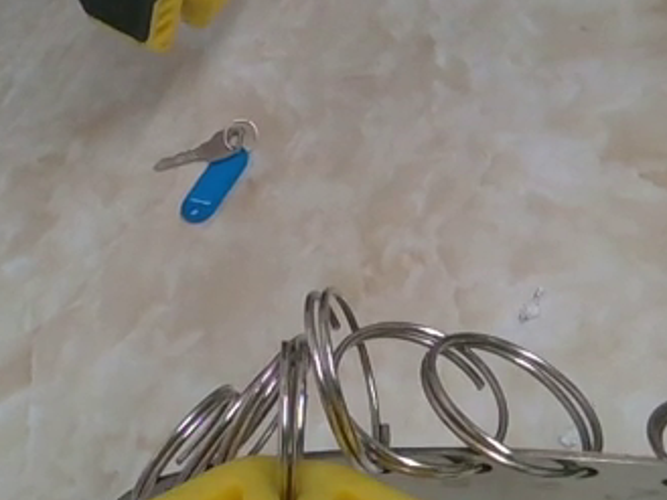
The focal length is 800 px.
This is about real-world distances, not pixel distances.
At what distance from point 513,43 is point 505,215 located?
0.103 meters

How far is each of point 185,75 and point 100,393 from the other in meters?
0.201

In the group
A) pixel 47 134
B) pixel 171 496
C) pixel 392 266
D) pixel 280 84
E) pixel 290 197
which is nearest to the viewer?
pixel 171 496

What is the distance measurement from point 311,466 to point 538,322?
0.765 ft

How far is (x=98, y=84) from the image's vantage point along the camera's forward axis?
19.32 inches

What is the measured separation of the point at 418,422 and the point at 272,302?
88 mm

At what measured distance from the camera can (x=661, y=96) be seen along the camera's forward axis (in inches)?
13.69

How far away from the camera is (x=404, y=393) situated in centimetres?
31.0

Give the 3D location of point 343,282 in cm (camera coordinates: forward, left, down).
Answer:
(34.8, -0.4, 1.4)

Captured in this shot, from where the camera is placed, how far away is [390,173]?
1.224 ft

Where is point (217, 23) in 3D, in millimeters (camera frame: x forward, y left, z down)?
(483, 71, -140)

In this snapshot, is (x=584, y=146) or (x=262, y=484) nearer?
(x=262, y=484)

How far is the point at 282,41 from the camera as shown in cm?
45.2

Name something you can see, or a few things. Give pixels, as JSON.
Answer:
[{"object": "keyring", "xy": [586, 413]}]

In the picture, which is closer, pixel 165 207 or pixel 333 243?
pixel 333 243

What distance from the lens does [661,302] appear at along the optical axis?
0.978 feet

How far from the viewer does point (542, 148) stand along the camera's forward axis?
353mm

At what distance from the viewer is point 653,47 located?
14.29 inches
